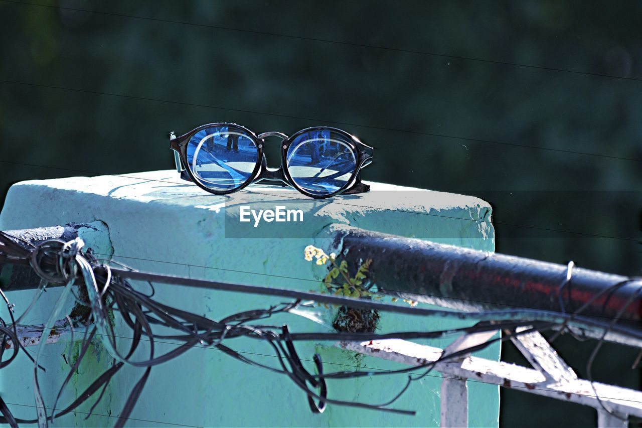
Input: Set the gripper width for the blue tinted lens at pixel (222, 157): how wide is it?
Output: 5.1 centimeters
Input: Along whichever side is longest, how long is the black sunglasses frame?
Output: 14.8 centimeters
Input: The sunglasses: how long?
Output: 14.3 centimeters
